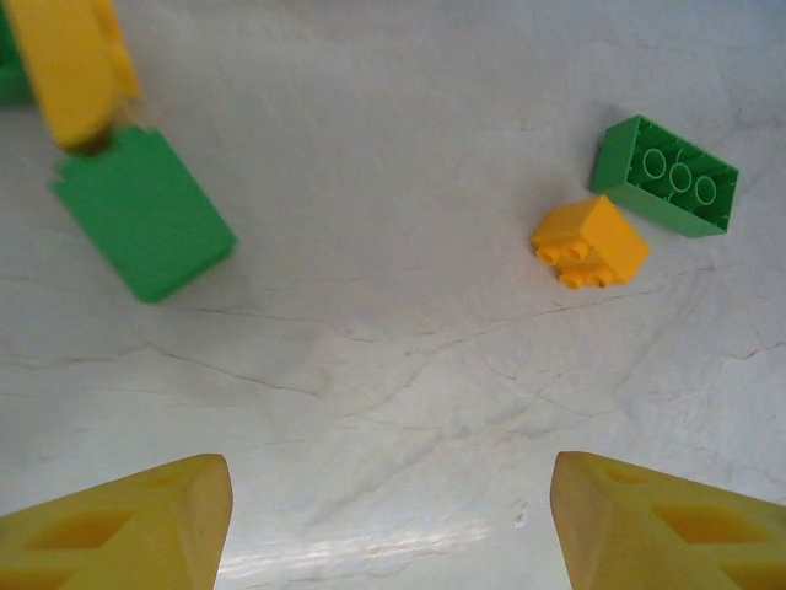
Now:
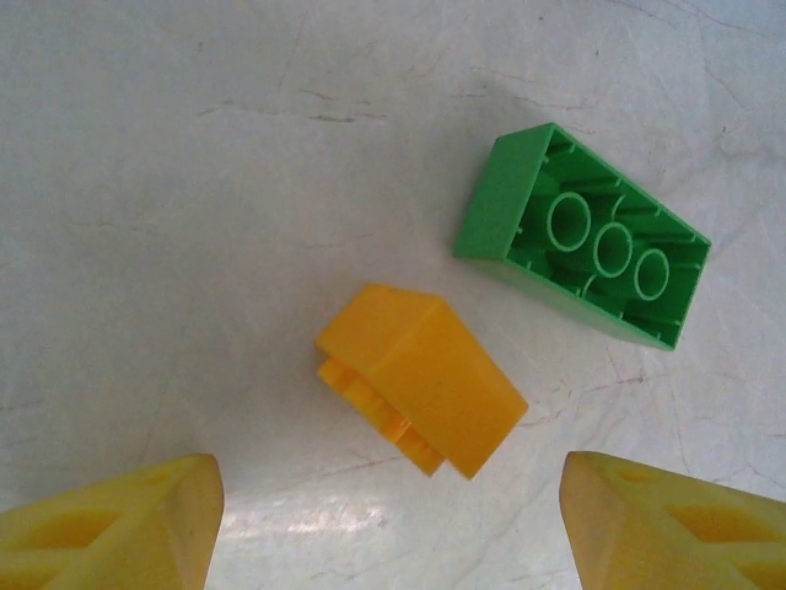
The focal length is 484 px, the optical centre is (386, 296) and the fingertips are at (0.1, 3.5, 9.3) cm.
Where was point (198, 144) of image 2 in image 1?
[472, 148]
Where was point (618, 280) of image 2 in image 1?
[686, 194]
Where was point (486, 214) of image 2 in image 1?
[610, 164]
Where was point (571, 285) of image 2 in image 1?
[661, 195]
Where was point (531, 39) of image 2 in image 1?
[615, 77]
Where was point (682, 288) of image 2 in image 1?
[725, 197]
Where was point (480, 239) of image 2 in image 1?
[609, 176]
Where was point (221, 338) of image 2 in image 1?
[488, 239]
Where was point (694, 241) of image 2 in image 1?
[728, 170]
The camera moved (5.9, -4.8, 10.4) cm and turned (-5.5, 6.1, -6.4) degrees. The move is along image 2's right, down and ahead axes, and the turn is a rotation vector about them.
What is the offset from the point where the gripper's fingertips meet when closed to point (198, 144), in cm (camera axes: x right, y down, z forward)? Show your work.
Match in image 1: (472, 148)
Lens distortion: small
Corrected for the turn = (472, 148) rotated by (5.5, -6.1, 6.4) degrees = (440, 106)
Parallax in x = 440 - 198 = 242 px
Pixels from centre = 440 - 386 = 54 px
Depth = (focal length × move right - pixels from centre × move ahead) / parallax = (484 × 5.9 - 54 × 10.4) / 242 = (2855.6 - 561.6) / 242 = 2294 / 242 = 9.5 cm
Right of the camera = (x - centre x) × depth / focal length = (198 - 386) × 9.5 / 484 = -3.7 cm
Down from the camera = (y - centre y) × depth / focal length = (144 - 296) × 9.5 / 484 = -3.0 cm
Offset = (right, down, depth) - fingertips = (-3.7, -3.0, 9.5) - (0.1, 3.5, 9.3) = (-3.8, -6.5, 0.2) cm
If I closed now, would that point be between the fingertips? no
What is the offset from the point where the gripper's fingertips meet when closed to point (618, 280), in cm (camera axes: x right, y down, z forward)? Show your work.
Match in image 1: (686, 194)
Lens distortion: small
Corrected for the turn = (686, 194) rotated by (5.5, -6.1, 6.4) degrees = (636, 182)
Parallax in y = 182 - 280 = -98 px
Pixels from centre = 182 - 296 = -114 px
Depth = (focal length × move down - pixels from centre × move ahead) / parallax = (484 × (-4.8) - (-114) × 10.4) / (-98) = (-2323.2 - (-1185.6)) / (-98) = -1137.6 / (-98) = 11.6 cm
Right of the camera = (x - centre x) × depth / focal length = (618 - 386) × 11.6 / 484 = 5.6 cm
Down from the camera = (y - centre y) × depth / focal length = (280 - 296) × 11.6 / 484 = -0.4 cm
Offset = (right, down, depth) - fingertips = (5.6, -0.4, 11.6) - (0.1, 3.5, 9.3) = (5.5, -3.9, 2.3) cm
If I closed now, would that point be between the fingertips? no
